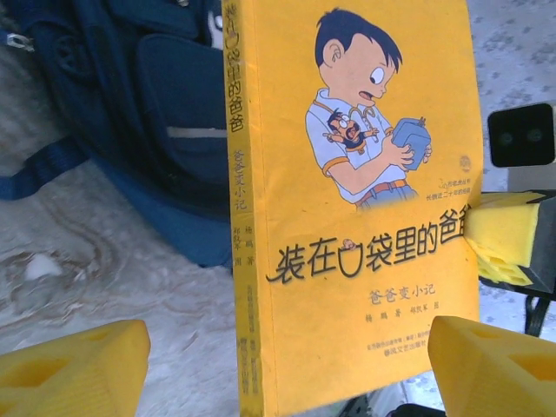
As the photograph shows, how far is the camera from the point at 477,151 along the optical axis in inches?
7.49

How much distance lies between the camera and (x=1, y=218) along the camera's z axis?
0.23m

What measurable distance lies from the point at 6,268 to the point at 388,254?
0.24 metres

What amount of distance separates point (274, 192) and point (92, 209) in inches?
8.44

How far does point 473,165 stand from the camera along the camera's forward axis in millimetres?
188

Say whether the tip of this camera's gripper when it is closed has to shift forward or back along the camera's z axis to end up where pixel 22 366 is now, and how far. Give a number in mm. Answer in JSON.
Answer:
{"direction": "back", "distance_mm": 24}

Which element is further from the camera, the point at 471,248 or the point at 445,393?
the point at 471,248

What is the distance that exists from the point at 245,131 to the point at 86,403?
9.7cm

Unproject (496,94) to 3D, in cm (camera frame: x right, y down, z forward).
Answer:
(40.7, -21.8, 64.1)

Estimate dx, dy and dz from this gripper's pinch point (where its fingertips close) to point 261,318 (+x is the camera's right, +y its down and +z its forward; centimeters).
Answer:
(-0.9, 0.5, 3.2)

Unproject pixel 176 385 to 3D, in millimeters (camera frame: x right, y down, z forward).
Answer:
(-95, 158, 304)

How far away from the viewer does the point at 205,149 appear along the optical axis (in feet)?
1.08

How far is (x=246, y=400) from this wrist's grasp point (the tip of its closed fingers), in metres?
0.05

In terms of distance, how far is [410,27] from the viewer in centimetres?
17.4

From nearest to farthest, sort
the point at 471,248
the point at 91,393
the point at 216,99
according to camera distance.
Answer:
the point at 91,393
the point at 471,248
the point at 216,99

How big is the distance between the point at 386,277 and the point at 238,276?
2.74 inches

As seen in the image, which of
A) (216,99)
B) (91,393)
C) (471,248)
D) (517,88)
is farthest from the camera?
(517,88)

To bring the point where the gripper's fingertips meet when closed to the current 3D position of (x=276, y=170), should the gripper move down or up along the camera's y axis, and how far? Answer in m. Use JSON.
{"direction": "up", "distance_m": 0.050}

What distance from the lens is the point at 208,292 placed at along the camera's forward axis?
363 mm

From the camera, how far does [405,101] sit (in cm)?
16.9

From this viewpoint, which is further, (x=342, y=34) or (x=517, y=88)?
(x=517, y=88)

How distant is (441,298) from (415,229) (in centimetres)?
3.9

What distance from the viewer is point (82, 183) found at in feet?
0.92

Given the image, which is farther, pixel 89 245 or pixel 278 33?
pixel 89 245

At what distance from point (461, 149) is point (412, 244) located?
0.06 m

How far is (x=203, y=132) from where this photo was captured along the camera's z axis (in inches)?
13.22

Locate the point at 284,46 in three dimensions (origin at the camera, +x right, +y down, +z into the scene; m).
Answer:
(0.001, -0.067, 0.140)
